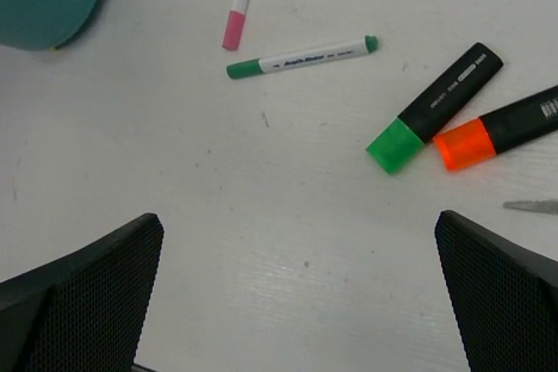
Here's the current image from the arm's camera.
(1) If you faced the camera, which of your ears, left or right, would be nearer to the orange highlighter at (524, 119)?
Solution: left
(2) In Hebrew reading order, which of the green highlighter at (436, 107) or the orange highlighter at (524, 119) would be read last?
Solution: the green highlighter
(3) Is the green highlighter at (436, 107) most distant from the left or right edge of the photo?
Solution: left
